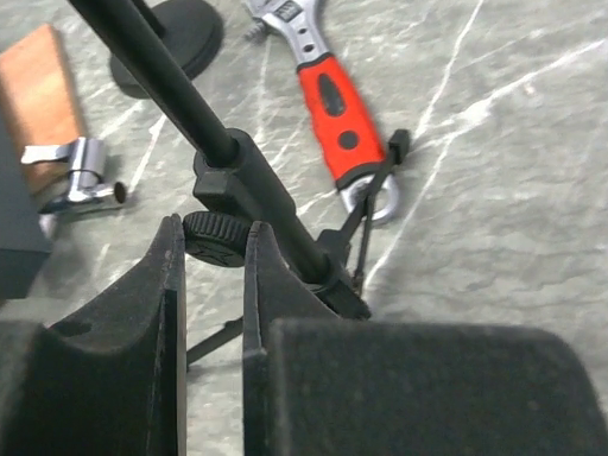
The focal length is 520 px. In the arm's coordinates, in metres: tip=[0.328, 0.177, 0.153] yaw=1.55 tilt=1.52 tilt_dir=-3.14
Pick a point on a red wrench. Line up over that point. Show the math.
Red wrench: at (284, 13)
Where the gripper would land: (223, 233)
Offset right in the picture ≈ -0.016 m (measured parallel to the ground, though from here the point appears right of the landing spot)
Offset up in the picture ≈ 0.266 m
Picture right, in the arm's axes = (cos(yaw), sin(yaw)) = (cos(1.55), sin(1.55)) = (0.021, 1.000)
Picture up, in the arm's axes = (-sin(yaw), cos(yaw)) = (-1.000, 0.021)
Move = offset right × picture right + offset up × picture up = -0.016 × (0.021, 1.000) + 0.266 × (-1.000, 0.021) = (-0.266, -0.010) m
Goal = tip + move = (0.328, 0.177) + (-0.266, -0.010) = (0.062, 0.167) m
Length of the move = √((-0.266)² + (-0.010)²) = 0.266 m
Lined up before moving (within 0.02 m)? 0.266 ≥ 0.02, so no
